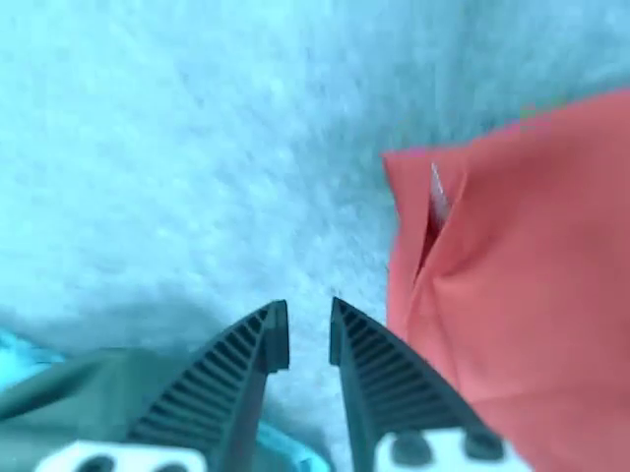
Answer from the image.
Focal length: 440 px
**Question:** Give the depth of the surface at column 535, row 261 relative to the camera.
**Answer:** The depth is 16.5cm.

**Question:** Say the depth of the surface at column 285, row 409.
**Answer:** Somewhere near 19.7cm.

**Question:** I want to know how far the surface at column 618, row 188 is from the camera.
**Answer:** Its depth is about 15.6cm.

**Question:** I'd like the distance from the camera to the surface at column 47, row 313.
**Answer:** It's roughly 22.6cm from the lens.

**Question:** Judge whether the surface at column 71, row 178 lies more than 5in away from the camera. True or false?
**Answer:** True

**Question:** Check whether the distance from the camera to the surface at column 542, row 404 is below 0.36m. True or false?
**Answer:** True

